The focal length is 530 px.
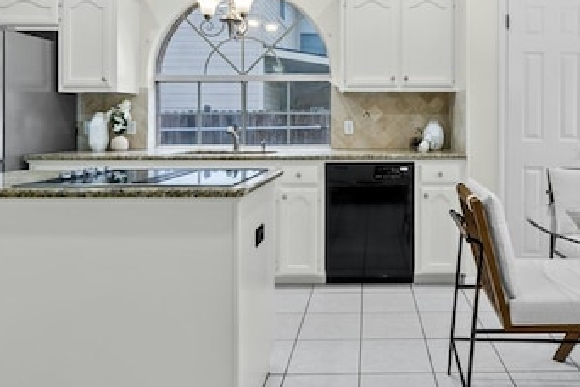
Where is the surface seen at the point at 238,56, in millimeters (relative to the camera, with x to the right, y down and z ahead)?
(-440, -1205, 4720)

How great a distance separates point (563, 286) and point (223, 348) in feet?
4.25

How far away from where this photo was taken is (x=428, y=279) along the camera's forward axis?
12.8 ft

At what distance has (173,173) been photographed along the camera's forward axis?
7.94 feet

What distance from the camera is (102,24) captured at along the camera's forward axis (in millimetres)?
4273

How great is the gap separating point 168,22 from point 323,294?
2.62 meters

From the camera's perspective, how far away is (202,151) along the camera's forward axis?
430 cm

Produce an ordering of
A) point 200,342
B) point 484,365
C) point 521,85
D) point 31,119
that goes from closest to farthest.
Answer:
point 200,342
point 484,365
point 521,85
point 31,119

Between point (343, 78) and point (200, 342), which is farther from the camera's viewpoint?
point (343, 78)

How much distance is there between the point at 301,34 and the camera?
4.59 meters

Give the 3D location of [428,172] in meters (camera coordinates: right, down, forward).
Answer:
(1.00, -0.15, 3.76)

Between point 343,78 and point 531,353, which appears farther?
point 343,78

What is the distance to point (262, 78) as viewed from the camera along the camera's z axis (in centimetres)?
466

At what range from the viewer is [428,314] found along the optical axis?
3302mm

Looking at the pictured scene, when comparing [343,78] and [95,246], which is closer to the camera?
[95,246]

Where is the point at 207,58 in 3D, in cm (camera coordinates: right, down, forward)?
(-70, -119, 476)

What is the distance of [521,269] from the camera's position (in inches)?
87.5

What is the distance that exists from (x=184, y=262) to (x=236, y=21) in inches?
94.1

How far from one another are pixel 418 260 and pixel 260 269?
186 cm

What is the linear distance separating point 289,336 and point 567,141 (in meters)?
2.32

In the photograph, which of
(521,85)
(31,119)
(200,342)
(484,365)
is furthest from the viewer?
(31,119)

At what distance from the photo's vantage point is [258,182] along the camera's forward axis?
214 centimetres

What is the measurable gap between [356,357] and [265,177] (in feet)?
3.65
